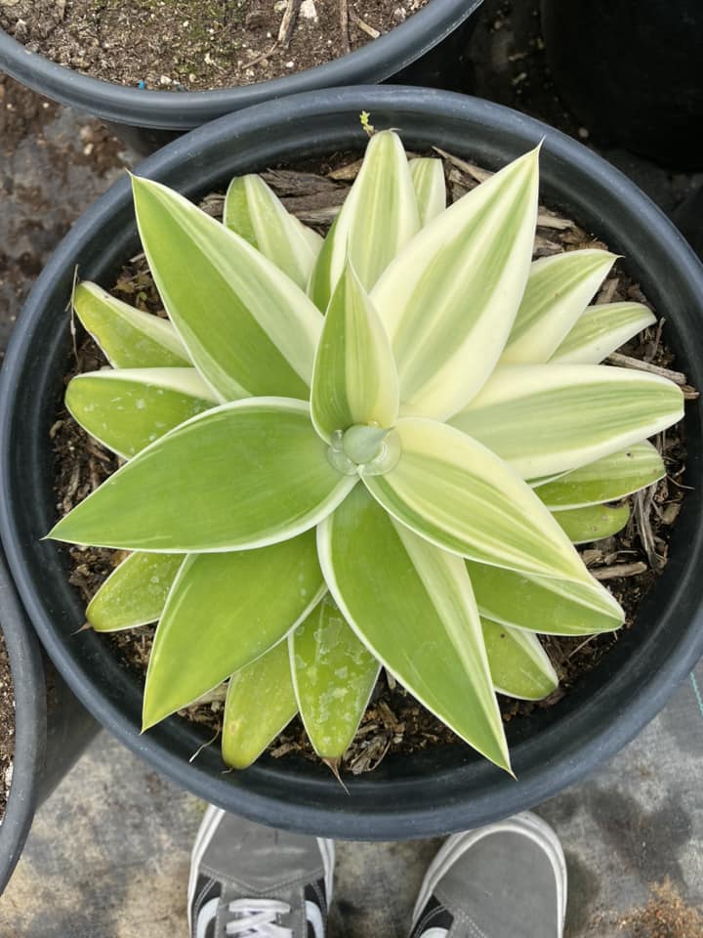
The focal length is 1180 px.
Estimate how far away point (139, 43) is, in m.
0.74
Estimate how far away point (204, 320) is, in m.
0.54
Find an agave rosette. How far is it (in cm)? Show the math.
Location: (358, 453)
Endpoints: (144, 722), (534, 150)
Apparent size = √((534 − 144)² + (722 − 150)²) = 692 px
Actual size ≈ 31.9 cm
Depth = focal length × actual size ÷ apparent size = 1180 × 31.9 ÷ 692 = 54.4 cm
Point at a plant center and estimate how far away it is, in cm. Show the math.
Location: (364, 449)
Endpoints: (327, 452), (399, 447)
Apparent size = √((399 − 327)² + (452 − 447)²) = 72 px
Actual size ≈ 3.2 cm
Depth = focal length × actual size ÷ apparent size = 1180 × 3.2 ÷ 72 = 52.4 cm
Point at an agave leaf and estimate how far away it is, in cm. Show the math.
Location: (216, 486)
Endpoints: (49, 535), (324, 453)
Apparent size = √((324 − 49)² + (535 − 453)²) = 287 px
Actual size ≈ 12.7 cm
Depth = focal length × actual size ÷ apparent size = 1180 × 12.7 ÷ 287 = 52.2 cm
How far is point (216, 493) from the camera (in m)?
0.52
